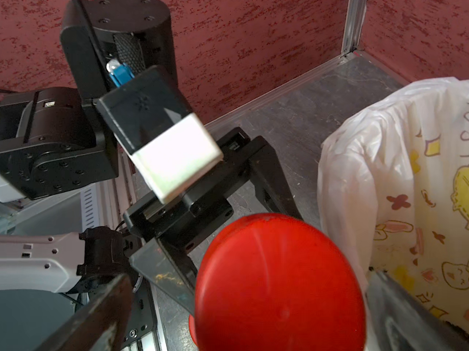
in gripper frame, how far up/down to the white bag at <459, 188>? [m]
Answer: 0.065 metres down.
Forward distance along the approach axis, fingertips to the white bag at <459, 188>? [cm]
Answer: 16.1 centimetres.
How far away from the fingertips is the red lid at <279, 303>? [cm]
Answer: 1.3 centimetres.
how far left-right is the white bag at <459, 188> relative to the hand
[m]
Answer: 0.229 metres right.
